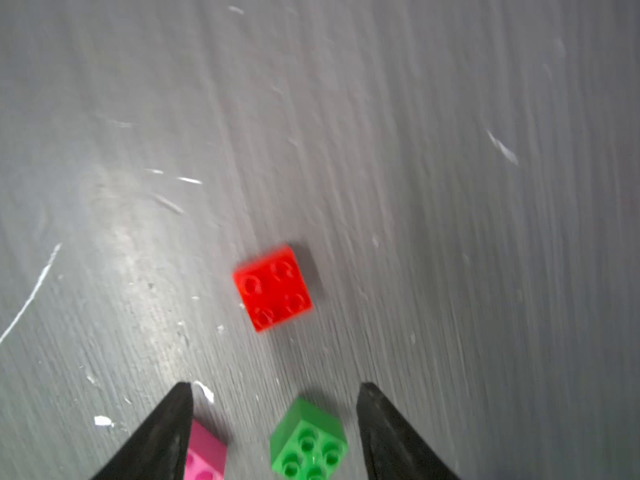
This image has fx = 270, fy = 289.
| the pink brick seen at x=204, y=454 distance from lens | 0.136m |
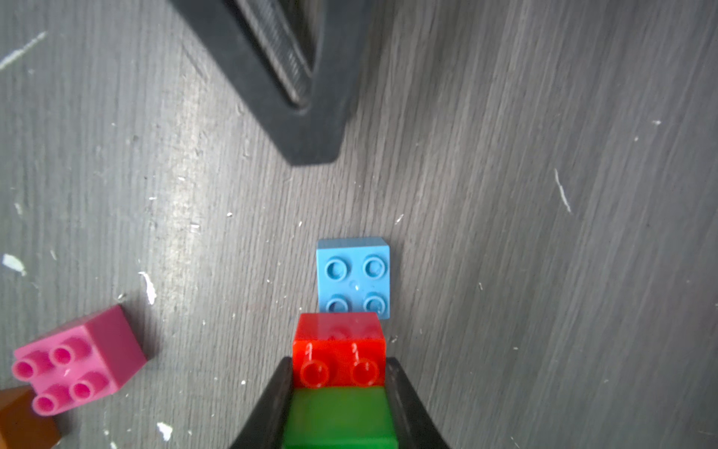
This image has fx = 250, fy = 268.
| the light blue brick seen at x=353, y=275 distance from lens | 0.108m |
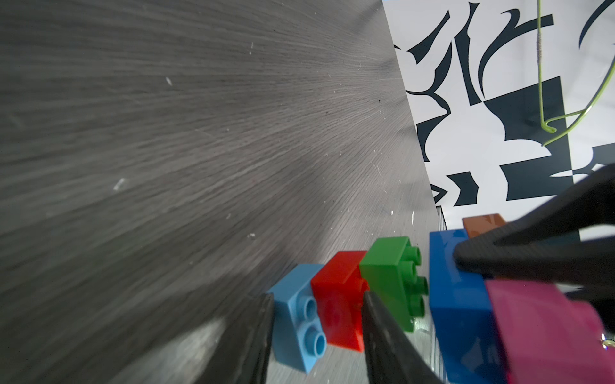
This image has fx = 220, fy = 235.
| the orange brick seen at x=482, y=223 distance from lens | 0.110m |
